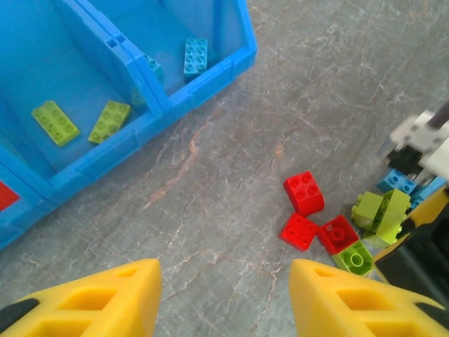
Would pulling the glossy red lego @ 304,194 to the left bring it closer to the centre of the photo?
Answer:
yes
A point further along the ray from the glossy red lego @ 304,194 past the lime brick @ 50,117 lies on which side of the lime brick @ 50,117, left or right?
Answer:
left
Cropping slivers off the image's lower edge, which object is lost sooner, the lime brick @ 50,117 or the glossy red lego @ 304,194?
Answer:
the glossy red lego
